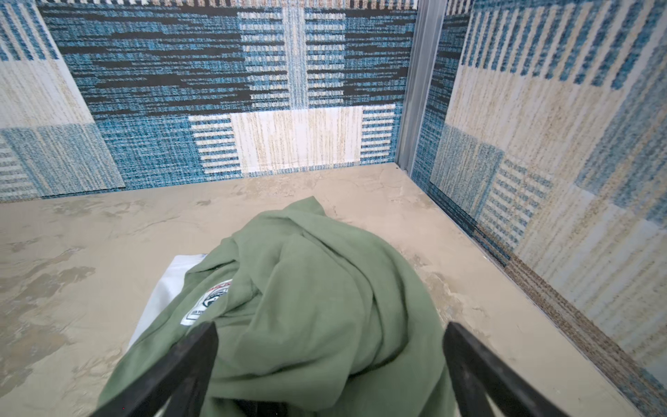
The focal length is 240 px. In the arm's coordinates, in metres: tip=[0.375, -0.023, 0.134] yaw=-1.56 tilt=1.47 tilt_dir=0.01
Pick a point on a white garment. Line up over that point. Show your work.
White garment: at (167, 288)
Spot straight below the gripper: below the picture
Offset right in the picture ≈ -0.169 m
Offset up in the picture ≈ 0.114 m
Picture right, in the arm's axes = (cos(yaw), sin(yaw)) = (cos(-1.56), sin(-1.56)) = (0.011, -1.000)
Picture up, in the arm's axes = (-sin(yaw), cos(yaw)) = (1.000, 0.011)
Move = offset right × picture right + offset up × picture up = -0.169 × (0.011, -1.000) + 0.114 × (1.000, 0.011) = (0.112, 0.170) m
Goal = tip + move = (0.375, -0.023) + (0.112, 0.170) = (0.487, 0.147) m
Distance to move = √(0.112² + 0.170²) = 0.204 m
Already lined up (within 0.02 m)? 0.204 ≥ 0.02, so no
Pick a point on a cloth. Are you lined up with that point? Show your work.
Cloth: at (288, 359)
Spot straight below the gripper: below the picture
Offset right in the picture ≈ -0.018 m
Offset up in the picture ≈ 0.005 m
Picture right, in the arm's axes = (cos(yaw), sin(yaw)) = (cos(-1.56), sin(-1.56)) = (0.011, -1.000)
Picture up, in the arm's axes = (-sin(yaw), cos(yaw)) = (1.000, 0.011)
Move = offset right × picture right + offset up × picture up = -0.018 × (0.011, -1.000) + 0.005 × (1.000, 0.011) = (0.005, 0.018) m
Goal = tip + move = (0.375, -0.023) + (0.005, 0.018) = (0.380, -0.005) m
Distance to move = √(0.005² + 0.018²) = 0.019 m
Lined up (within 0.02 m)? 0.019 < 0.02, so yes
